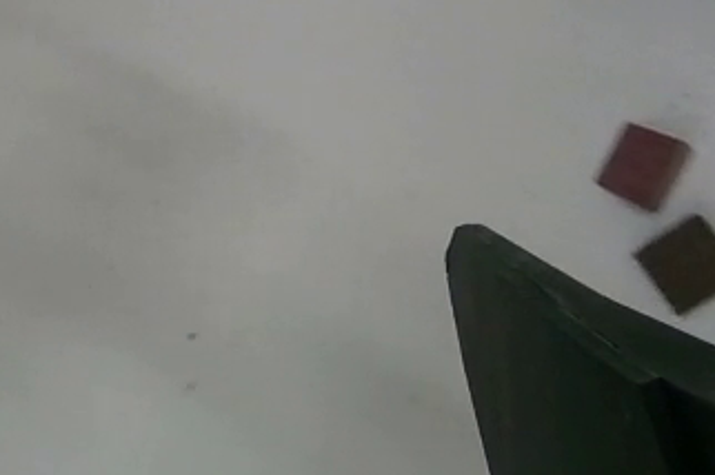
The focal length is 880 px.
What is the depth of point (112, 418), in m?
0.499
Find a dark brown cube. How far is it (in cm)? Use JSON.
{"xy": [691, 267], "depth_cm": 33.8}
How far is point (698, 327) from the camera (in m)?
0.342
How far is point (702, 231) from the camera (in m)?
0.340
